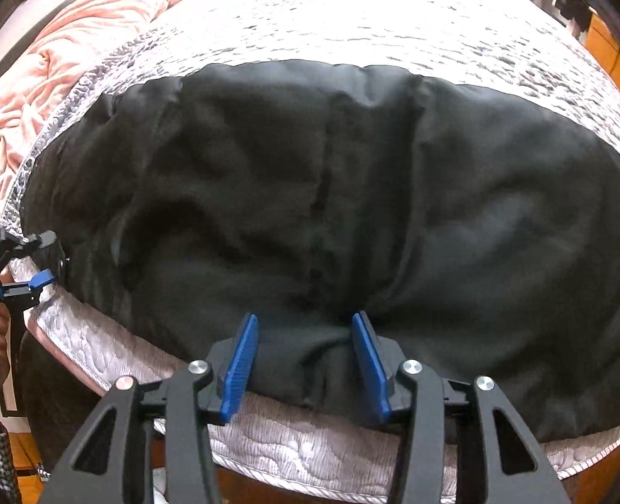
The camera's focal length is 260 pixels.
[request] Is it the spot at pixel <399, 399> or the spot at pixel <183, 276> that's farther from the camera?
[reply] spot at pixel <183, 276>
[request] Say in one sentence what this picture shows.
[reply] A piece of black fabric or similar material is spread over a silvery-grey quilted surface, with gripper jaws at the bottom and another gripper at the left edge.
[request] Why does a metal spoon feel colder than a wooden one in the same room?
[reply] Metal conducts heat away from your hand faster than wood does.
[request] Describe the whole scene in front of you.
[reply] A large, slightly wrinkled black item lies across a shiny grey quilted cover, with your gripper's two blue-tipped fingers reaching in from the bottom. Another dark gripper with blue on it is at the left edge, near the end of the black item. Peach-coloured cloth is bunched up in the top left, and some orange-brown wooden surfaces show around the edges.
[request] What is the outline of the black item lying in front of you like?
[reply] It looks like a wide, rounded oblong, though the wide view makes its edges appear curved.
